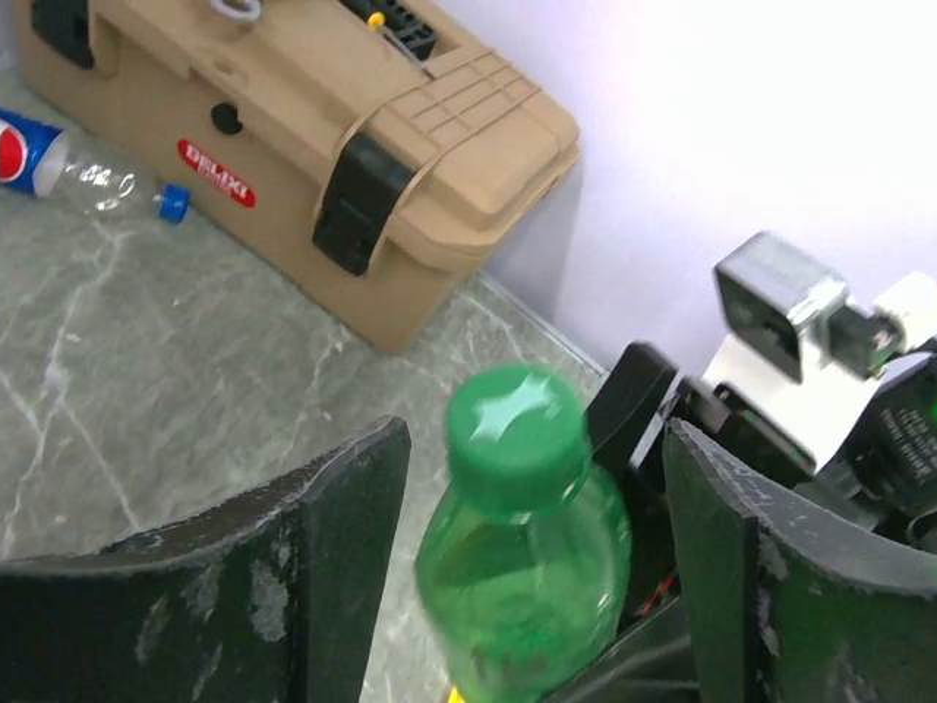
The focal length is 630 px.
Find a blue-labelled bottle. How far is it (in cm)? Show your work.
Position in the image: (8, 150)
Edges: (48, 198), (70, 133)
Size in the image = √((70 - 48)² + (198 - 133)²) = 69 px
Actual size ≈ 5.4 cm
Depth = focal length · actual size / size in the image = 630 · 5.4 / 69 = 49.3 cm
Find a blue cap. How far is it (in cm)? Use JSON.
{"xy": [176, 196], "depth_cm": 53.9}
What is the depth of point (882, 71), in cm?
51.9
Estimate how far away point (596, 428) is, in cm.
25.0
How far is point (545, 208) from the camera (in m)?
0.708
